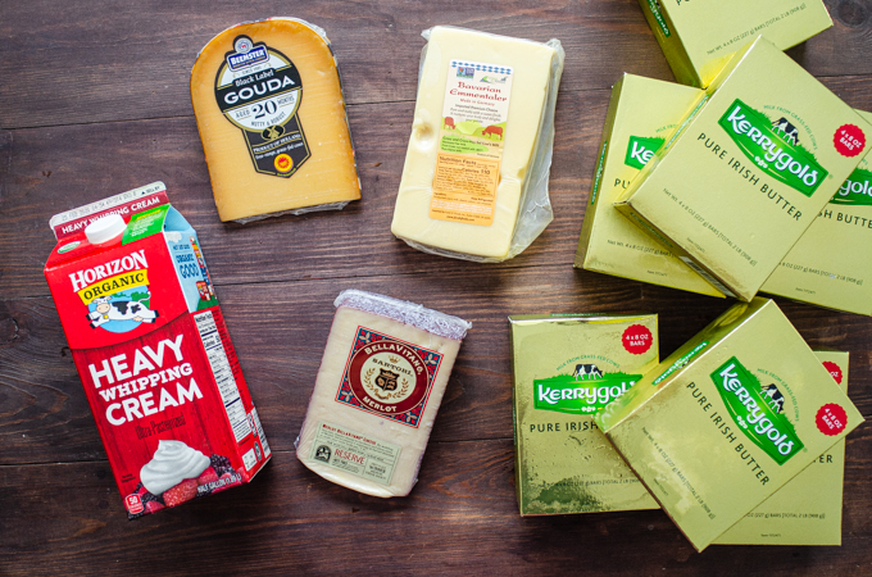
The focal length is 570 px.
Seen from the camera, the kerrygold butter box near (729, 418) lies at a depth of 39 cm.
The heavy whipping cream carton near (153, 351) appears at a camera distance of 41 cm.
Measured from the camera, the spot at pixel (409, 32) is 47 cm away.
